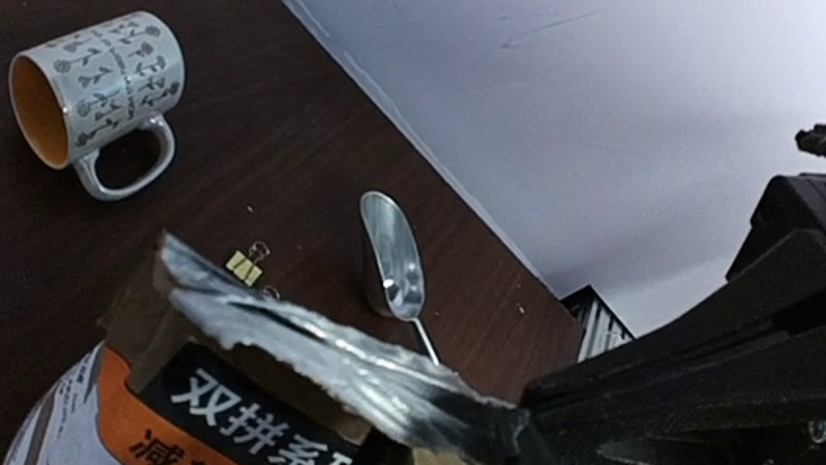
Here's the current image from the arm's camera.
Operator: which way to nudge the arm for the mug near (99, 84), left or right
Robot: Left for the mug near (99, 84).
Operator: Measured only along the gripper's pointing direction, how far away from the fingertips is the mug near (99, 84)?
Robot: I'd say 9.0 inches.
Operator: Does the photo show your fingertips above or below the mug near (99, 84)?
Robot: The fingertips appear below the mug near (99, 84) in the photo.
